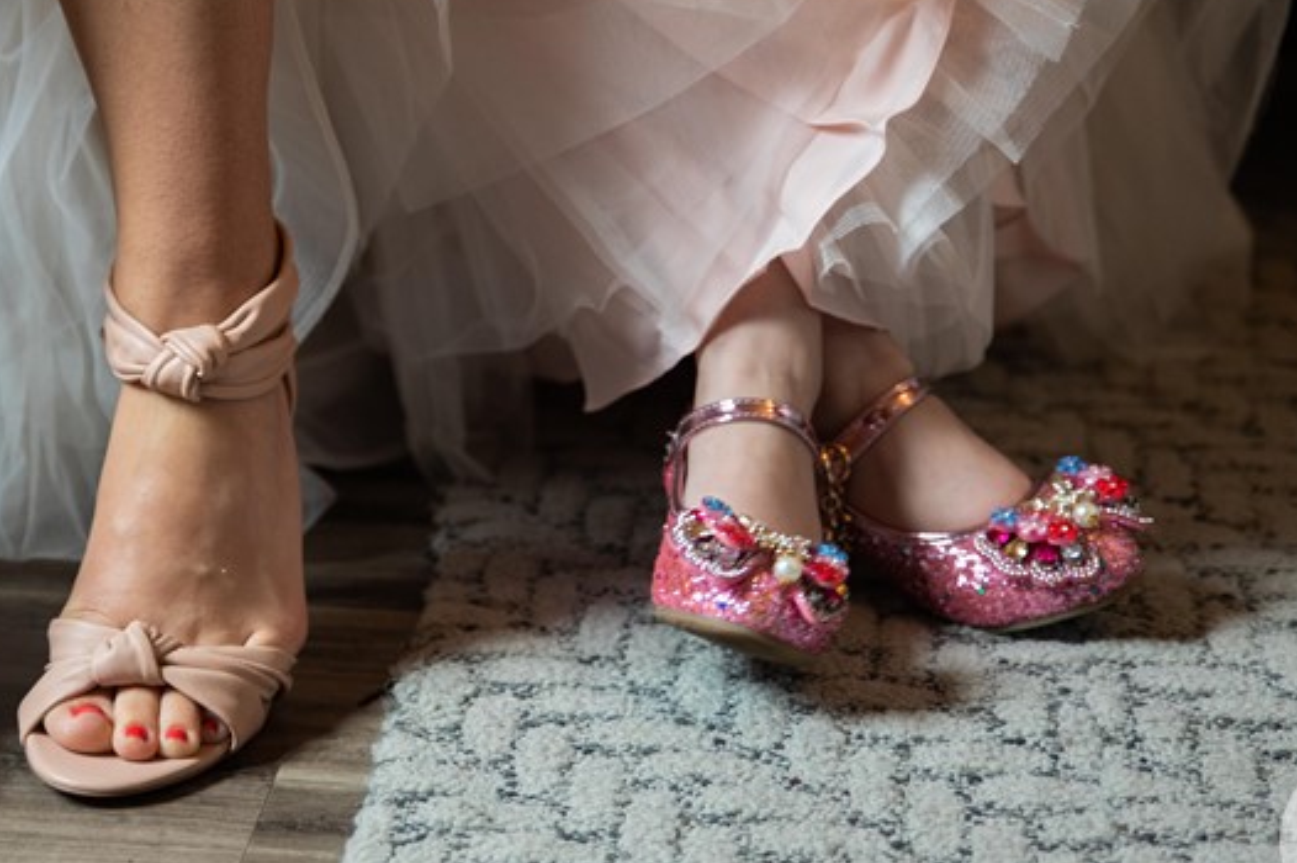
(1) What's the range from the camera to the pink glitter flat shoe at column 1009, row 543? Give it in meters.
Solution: 1.197
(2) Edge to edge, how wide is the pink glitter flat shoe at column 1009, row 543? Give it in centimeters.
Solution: 6.2
